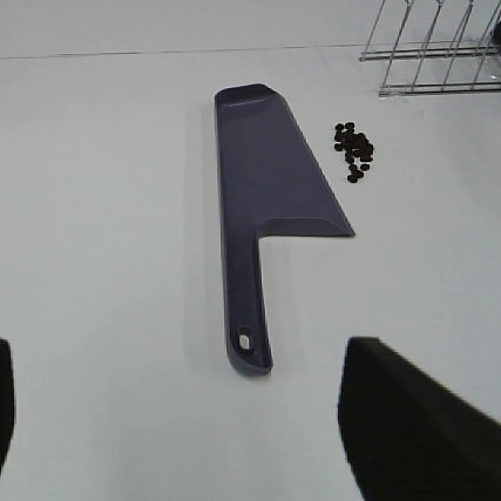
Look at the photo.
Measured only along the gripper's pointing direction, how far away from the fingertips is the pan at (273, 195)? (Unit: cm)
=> 37.3 centimetres
